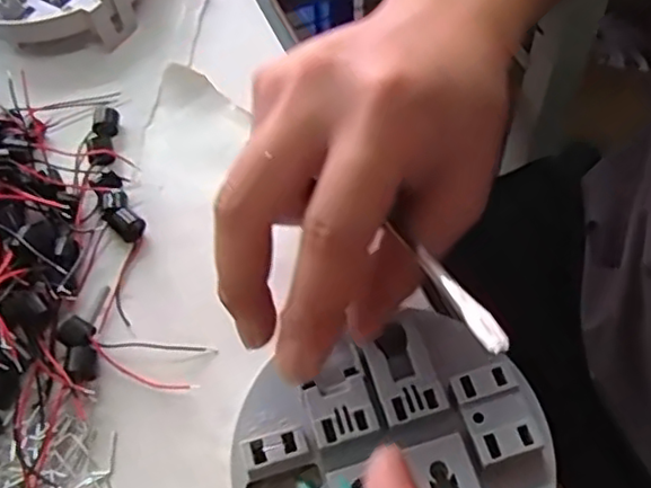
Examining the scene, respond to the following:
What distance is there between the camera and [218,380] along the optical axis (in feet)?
0.870

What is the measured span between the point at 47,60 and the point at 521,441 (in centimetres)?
28.3

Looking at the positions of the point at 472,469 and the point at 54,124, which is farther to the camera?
the point at 54,124

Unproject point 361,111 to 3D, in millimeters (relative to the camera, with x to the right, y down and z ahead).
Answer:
(10, -39, 201)

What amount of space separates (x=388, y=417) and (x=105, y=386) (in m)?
0.106

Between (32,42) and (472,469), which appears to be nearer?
(472,469)

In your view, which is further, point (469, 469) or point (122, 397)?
point (122, 397)

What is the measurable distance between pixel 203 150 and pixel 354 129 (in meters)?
0.134

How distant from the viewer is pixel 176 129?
0.326 meters

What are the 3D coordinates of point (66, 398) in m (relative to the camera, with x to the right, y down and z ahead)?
(-0.094, 0.055, 0.258)

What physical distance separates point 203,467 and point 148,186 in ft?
0.407

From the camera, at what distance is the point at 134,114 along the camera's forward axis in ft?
1.082

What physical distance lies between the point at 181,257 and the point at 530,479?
156 millimetres

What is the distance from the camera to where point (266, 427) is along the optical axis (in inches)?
9.52

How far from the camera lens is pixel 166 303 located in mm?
278

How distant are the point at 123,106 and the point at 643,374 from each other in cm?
29.2

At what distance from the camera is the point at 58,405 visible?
0.845 feet

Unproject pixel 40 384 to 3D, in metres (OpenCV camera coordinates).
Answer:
(-0.105, 0.051, 0.263)

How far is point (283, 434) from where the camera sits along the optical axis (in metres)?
0.230

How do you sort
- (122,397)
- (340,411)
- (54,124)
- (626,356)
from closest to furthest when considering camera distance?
(340,411)
(122,397)
(54,124)
(626,356)

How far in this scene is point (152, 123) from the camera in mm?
327

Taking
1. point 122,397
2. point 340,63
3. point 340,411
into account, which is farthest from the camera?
point 122,397

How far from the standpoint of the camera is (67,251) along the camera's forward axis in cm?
28.6
